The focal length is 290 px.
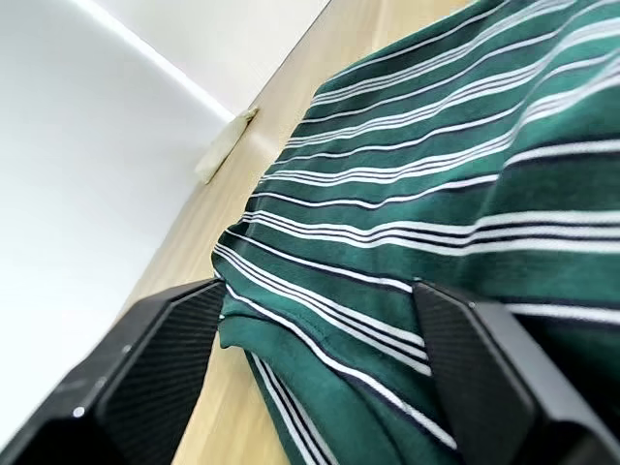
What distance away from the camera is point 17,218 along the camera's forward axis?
49.3cm

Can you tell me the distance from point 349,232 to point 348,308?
4.3 cm

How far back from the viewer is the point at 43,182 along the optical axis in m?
0.534

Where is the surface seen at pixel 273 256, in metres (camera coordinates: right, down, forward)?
(-0.027, 0.003, 0.195)

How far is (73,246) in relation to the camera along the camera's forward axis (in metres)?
0.542

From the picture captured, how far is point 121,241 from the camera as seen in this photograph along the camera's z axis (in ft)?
1.979

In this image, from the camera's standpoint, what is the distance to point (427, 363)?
0.088 m

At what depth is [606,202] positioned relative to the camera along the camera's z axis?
0.068 metres

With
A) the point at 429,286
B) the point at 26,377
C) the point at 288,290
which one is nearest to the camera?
the point at 429,286

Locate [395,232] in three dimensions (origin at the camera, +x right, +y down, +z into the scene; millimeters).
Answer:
(34, -8, 120)

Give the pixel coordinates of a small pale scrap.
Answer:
(225, 145)

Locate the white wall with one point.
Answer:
(77,145)

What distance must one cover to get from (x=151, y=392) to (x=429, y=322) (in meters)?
0.070

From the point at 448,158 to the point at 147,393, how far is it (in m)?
0.132

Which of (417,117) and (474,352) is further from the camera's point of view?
(417,117)

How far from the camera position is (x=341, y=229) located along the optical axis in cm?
15.6

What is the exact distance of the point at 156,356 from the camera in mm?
62

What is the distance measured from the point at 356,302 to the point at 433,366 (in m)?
0.046

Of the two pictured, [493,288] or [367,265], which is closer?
[493,288]
